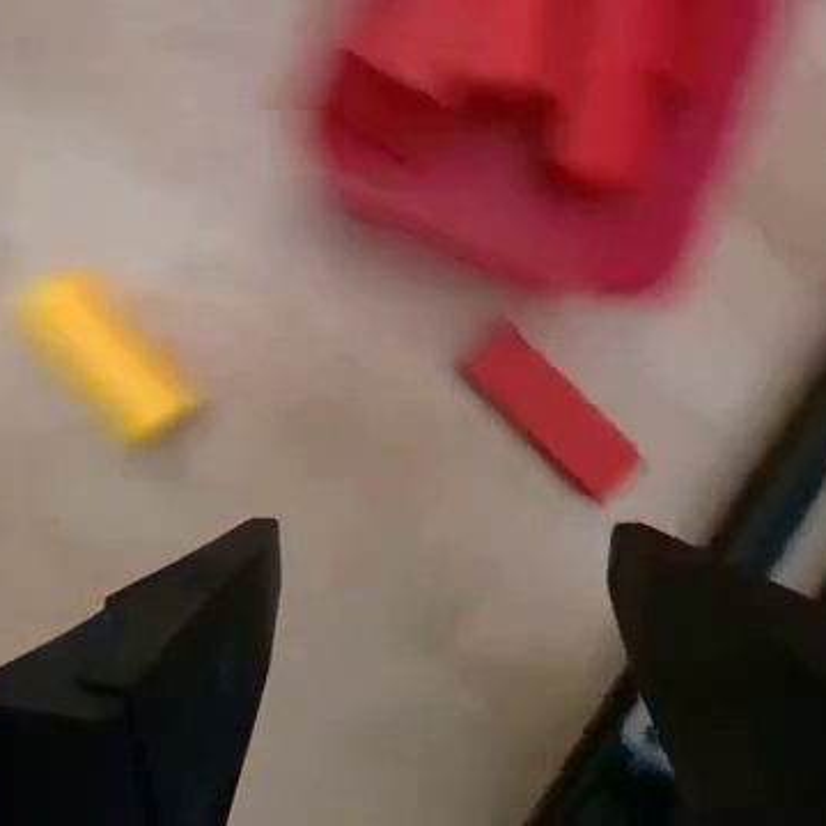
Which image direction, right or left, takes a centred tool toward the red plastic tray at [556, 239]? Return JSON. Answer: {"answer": "right"}
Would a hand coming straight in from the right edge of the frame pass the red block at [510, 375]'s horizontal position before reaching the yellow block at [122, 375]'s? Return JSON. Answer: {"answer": "yes"}
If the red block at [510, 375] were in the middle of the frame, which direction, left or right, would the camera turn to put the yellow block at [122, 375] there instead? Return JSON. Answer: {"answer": "left"}
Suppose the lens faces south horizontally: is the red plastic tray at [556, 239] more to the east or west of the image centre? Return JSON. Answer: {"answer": "west"}
